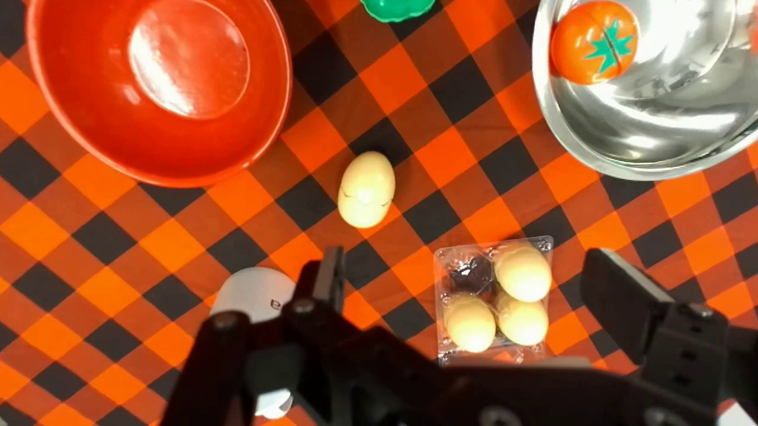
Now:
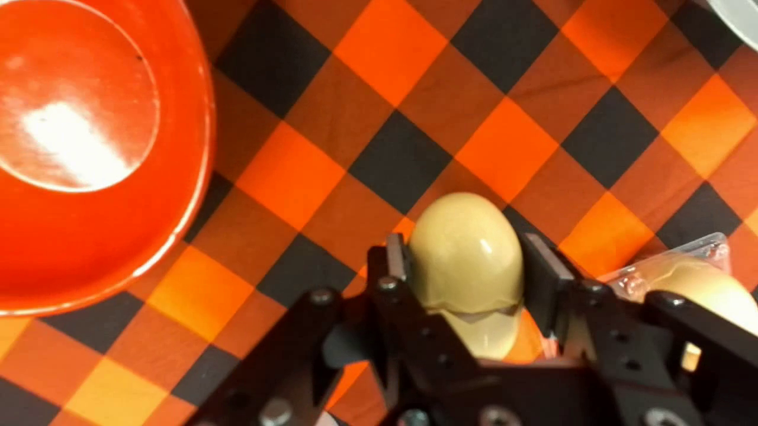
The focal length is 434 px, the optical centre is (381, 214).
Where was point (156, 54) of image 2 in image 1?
[255, 51]
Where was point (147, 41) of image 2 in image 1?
[251, 42]
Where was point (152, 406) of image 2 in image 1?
[193, 255]
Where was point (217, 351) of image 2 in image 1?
[241, 232]
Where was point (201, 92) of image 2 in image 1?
[284, 92]
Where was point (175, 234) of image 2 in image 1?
[250, 161]
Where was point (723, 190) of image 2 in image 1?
[568, 213]
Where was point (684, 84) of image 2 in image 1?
[559, 145]
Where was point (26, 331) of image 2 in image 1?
[130, 192]
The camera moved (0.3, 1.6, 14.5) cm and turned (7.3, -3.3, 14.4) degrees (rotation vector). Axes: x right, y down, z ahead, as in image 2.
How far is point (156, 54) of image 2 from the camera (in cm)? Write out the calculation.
Match in image 1: (255, 51)
Lens distortion: small
With the camera's turn undone = (255, 51) rotated by (-7.3, 3.3, -14.4) degrees = (257, 144)
Shift in x = 257 - 156 = 101 px
Pixels from centre = 257 - 381 = -124 px
Depth = (focal length * move right - pixels from centre * move ahead) / shift = (434 * 0.3 - (-124) * 14.5) / 101 = (130.2 - (-1798)) / 101 = 1928.2 / 101 = 19.1 cm
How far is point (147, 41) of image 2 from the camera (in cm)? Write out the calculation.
Match in image 1: (251, 42)
Lens distortion: small
With the camera's turn undone = (251, 42) rotated by (-7.3, 3.3, -14.4) degrees = (252, 137)
Shift in x = 252 - 147 = 105 px
Pixels from centre = 252 - 381 = -129 px
Depth = (focal length * move right - pixels from centre * move ahead) / shift = (434 * 0.3 - (-129) * 14.5) / 105 = (130.2 - (-1870.5)) / 105 = 2000.7 / 105 = 19.1 cm
